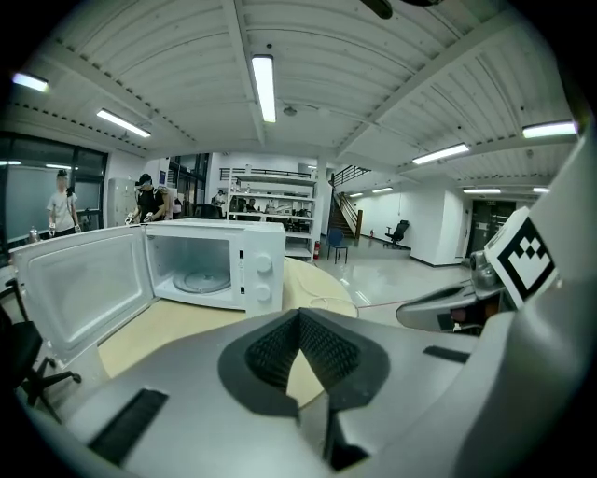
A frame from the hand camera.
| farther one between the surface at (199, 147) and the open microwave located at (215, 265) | surface at (199, 147) |
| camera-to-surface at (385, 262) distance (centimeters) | 353 |
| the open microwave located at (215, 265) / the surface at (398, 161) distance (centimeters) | 488 |
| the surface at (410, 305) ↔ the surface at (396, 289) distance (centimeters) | 268 |
